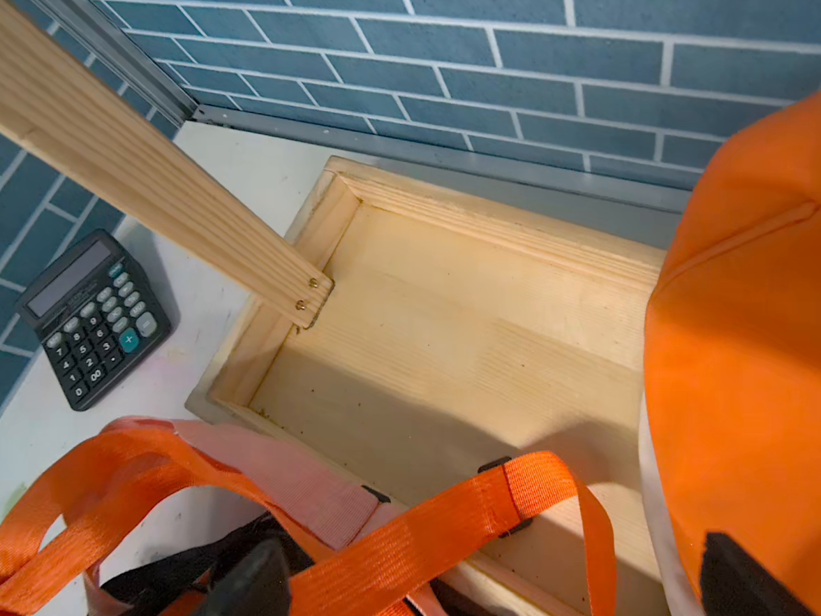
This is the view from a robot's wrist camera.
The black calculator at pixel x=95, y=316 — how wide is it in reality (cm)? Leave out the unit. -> 12.0
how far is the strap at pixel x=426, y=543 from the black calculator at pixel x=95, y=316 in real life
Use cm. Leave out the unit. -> 42.8
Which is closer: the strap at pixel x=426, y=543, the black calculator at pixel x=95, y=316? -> strap
